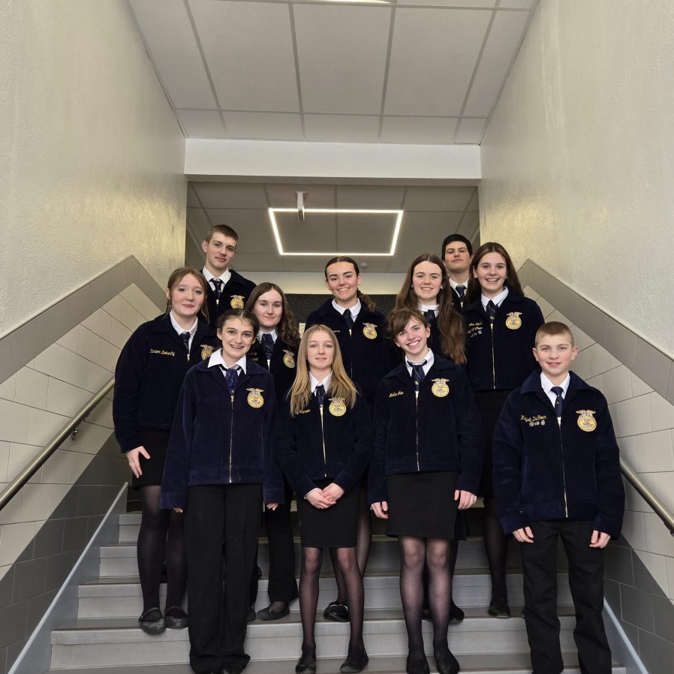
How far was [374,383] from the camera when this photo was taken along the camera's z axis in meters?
3.31

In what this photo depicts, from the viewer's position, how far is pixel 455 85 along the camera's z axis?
16.7ft

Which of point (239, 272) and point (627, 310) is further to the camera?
point (239, 272)

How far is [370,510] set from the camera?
3141mm

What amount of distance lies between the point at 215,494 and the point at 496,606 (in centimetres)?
132

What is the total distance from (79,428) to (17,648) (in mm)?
1054

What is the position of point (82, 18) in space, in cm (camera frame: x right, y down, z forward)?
(-130, -163, 348)

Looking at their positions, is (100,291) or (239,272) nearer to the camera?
(100,291)

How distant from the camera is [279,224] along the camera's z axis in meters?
7.33

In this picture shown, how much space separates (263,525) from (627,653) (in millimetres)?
1914

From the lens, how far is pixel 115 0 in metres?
4.07

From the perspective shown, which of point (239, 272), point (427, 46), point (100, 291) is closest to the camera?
point (100, 291)

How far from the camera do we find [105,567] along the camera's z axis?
3.37 meters

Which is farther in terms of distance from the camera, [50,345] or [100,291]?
[100,291]

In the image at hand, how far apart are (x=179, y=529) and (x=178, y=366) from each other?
75 centimetres

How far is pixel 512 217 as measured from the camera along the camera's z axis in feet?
16.0

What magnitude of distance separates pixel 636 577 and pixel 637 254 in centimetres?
128

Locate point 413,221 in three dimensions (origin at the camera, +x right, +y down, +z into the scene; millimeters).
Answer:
(821, -1250, 7293)

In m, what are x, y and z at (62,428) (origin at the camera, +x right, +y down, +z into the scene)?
(-1.22, 0.41, 2.99)

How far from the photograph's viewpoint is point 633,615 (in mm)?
2662

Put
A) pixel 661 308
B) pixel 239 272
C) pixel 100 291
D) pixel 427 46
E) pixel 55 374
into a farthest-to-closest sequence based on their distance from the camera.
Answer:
pixel 239 272 → pixel 427 46 → pixel 100 291 → pixel 55 374 → pixel 661 308

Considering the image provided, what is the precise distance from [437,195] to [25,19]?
4.41 meters

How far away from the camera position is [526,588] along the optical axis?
8.18ft
